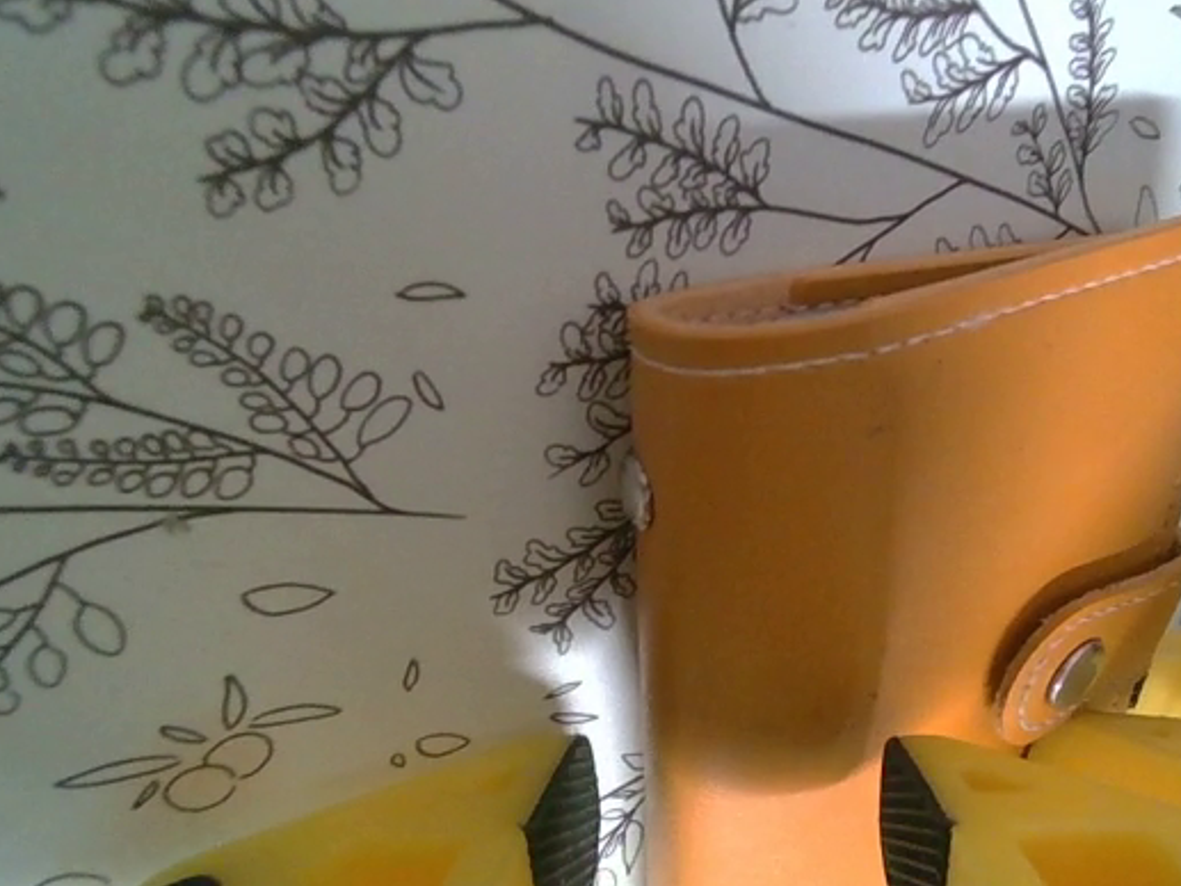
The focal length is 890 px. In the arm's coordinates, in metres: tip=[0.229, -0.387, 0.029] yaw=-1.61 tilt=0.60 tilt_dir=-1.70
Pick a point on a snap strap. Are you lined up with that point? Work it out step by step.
Snap strap: at (1093, 645)
Going straight down, the gripper lands at: (742, 774)
Offset right in the picture: about 0.043 m
Offset up in the picture: about 0.003 m
Picture right, in the arm's axes = (cos(yaw), sin(yaw)) = (cos(-1.61), sin(-1.61)) = (-0.039, -0.999)
Picture up, in the arm's axes = (-sin(yaw), cos(yaw)) = (0.999, -0.039)
Move = offset right * picture right + offset up * picture up = 0.043 * (-0.039, -0.999) + 0.003 * (0.999, -0.039) = (0.001, -0.043) m
Target = tip + move = (0.229, -0.387) + (0.001, -0.043) = (0.230, -0.430) m
Length of the move = sqrt(0.001^2 + (-0.043)^2) = 0.043 m
Lined up (within 0.02 m)? 0.043 >= 0.02, so no
